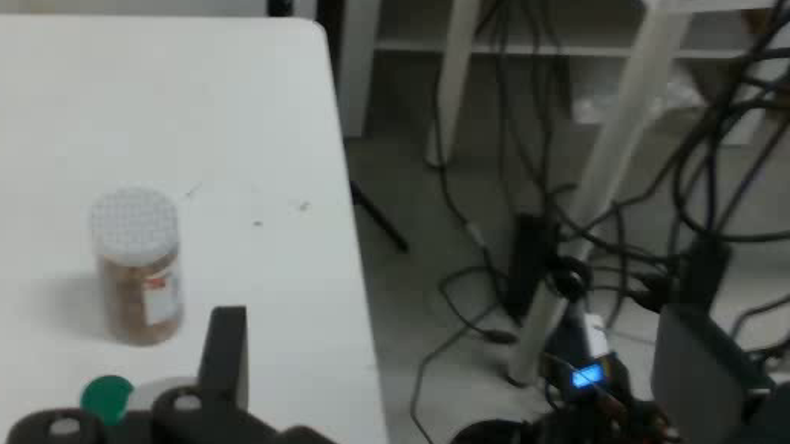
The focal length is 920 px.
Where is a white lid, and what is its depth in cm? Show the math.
Location: (132, 221)
Edge pixels: (91, 227), (176, 227)
Size in pixels = 176 - 91 = 85 px
Actual size ≈ 6.0 cm
Depth = focal length · actual size / size in pixels = 920 · 6.0 / 85 = 64.9 cm
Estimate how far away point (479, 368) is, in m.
1.41
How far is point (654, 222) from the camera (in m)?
1.64
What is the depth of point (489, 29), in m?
1.56
